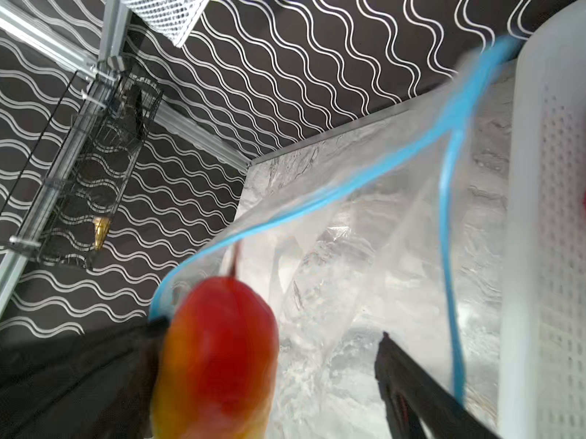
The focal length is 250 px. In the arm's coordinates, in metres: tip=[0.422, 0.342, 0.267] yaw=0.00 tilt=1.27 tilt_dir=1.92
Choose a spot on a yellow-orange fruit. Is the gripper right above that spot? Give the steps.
Yellow-orange fruit: at (221, 342)
Spot straight below the gripper: (264, 352)
Gap right in the picture ≈ 0.001 m
Gap up in the picture ≈ 0.001 m
Picture right, in the arm's axes = (cos(yaw), sin(yaw)) = (cos(0.00), sin(0.00)) = (1.000, 0.000)
Picture up, in the arm's axes = (-sin(yaw), cos(yaw)) = (0.000, 1.000)
Move = gap right · picture right + gap up · picture up = 0.001 · (1.000, 0.000) + 0.001 · (0.000, 1.000) = (0.001, 0.001) m
Goal = tip + move = (0.422, 0.342) + (0.001, 0.001) = (0.423, 0.343) m
Length of the move = √(0.001² + 0.001²) = 0.001 m
Lined up (within 0.02 m)? 0.001 < 0.02, so yes
